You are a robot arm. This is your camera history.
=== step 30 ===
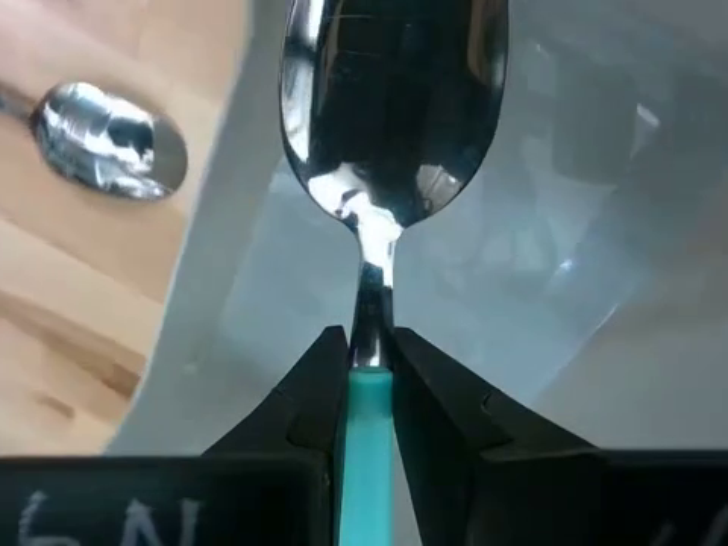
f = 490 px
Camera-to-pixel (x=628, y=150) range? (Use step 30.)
~147 mm
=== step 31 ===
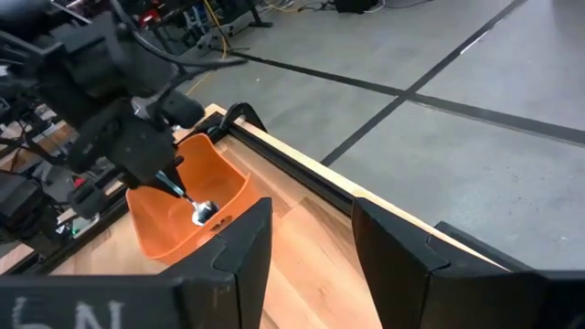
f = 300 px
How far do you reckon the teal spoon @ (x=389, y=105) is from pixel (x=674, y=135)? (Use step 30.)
~98 mm
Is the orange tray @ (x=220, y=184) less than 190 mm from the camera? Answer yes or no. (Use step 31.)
no
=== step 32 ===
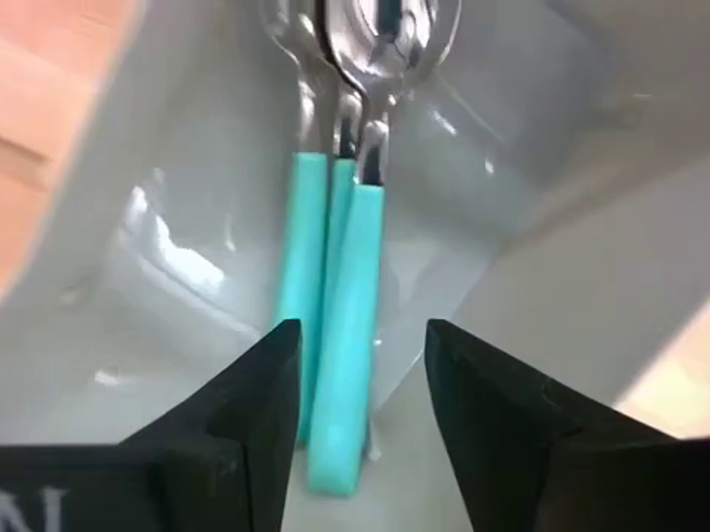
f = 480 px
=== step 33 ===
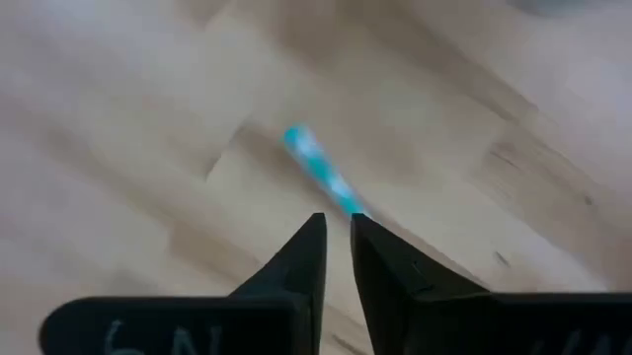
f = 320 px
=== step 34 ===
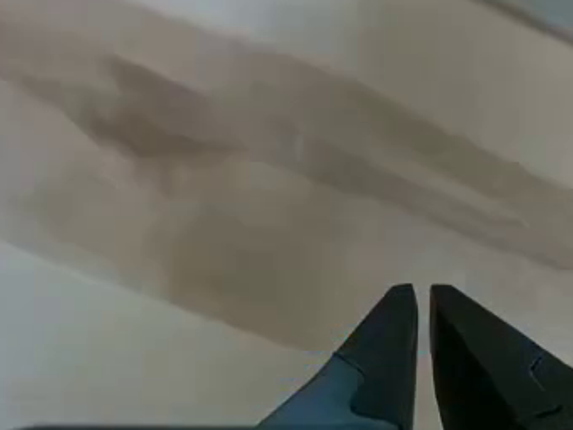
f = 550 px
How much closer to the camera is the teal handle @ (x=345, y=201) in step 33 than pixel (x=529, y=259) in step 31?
767 mm
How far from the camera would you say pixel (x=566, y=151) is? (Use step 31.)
~1170 mm
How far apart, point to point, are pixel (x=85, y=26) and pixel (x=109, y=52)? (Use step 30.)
~11 mm
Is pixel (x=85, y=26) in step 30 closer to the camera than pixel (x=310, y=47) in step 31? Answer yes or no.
yes
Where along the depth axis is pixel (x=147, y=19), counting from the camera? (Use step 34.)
~126 mm
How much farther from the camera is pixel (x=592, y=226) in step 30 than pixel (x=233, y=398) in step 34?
39 mm
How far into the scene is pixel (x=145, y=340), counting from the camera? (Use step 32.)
~186 mm
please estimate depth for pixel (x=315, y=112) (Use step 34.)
~124 mm
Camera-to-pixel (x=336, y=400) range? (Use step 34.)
~62 mm
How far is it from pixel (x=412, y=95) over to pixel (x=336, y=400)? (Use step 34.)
~83 mm
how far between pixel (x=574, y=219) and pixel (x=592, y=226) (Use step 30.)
~6 mm
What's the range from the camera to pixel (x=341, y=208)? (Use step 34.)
~123 mm
